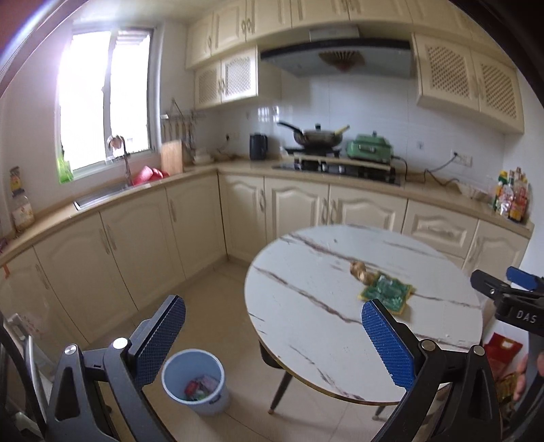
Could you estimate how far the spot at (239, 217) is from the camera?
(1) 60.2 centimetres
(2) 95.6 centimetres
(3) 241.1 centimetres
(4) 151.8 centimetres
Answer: 4
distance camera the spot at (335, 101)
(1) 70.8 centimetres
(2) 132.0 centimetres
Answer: 2
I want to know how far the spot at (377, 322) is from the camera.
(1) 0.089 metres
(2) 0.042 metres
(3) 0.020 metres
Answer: 1
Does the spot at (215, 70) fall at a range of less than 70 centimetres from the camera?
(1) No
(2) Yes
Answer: 1
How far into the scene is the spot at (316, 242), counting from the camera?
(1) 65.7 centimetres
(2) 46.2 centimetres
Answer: 2
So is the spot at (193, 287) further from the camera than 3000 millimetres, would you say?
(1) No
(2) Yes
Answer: 1
